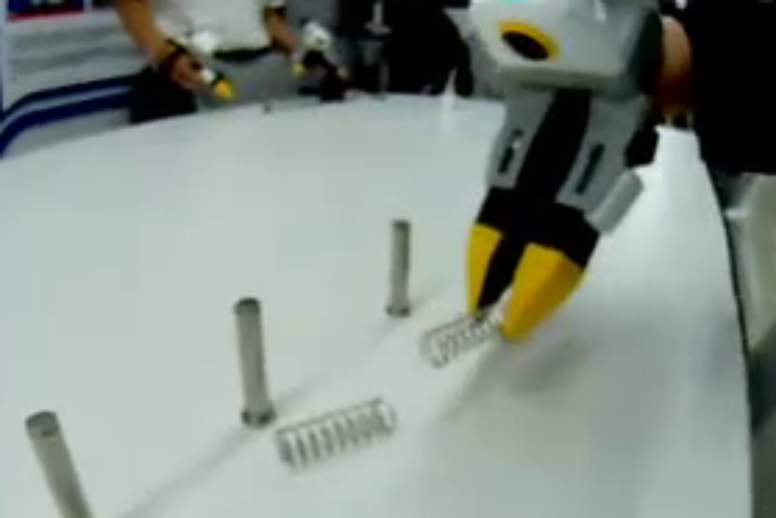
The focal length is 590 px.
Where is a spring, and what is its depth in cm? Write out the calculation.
Pixel: (307, 441)
Edges: (278, 452), (397, 413)
Span in the image = √((397 − 278)² + (452 − 413)²) = 125 px
Physical span ≈ 5.6 cm
Depth = focal length × physical span ÷ span in the image = 590 × 5.6 ÷ 125 = 26.4 cm
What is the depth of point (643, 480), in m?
0.231
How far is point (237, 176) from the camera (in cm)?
69.7
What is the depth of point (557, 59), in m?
0.232
